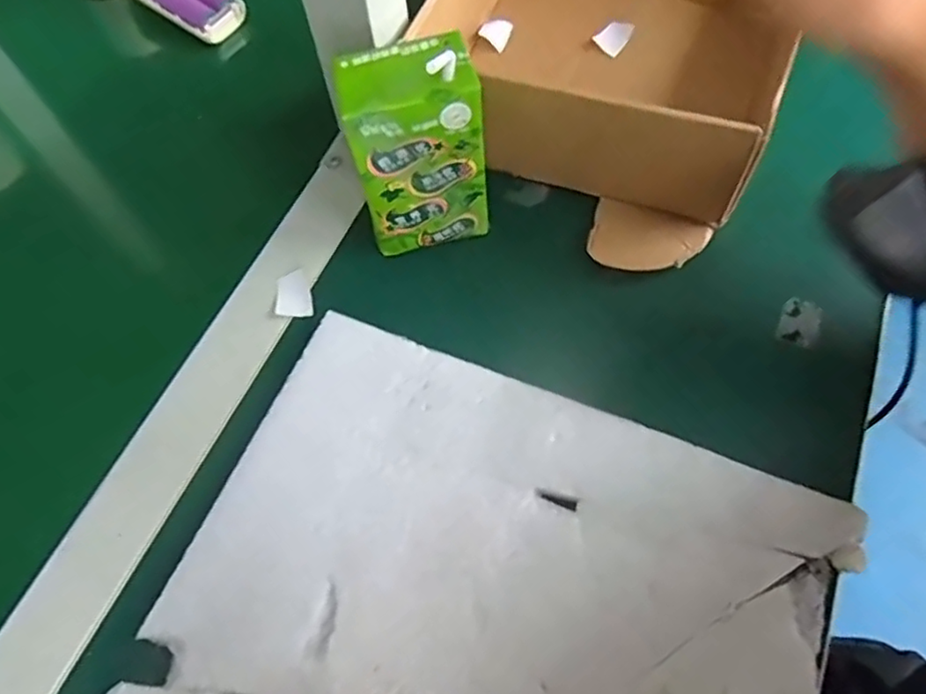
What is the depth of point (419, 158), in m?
0.31
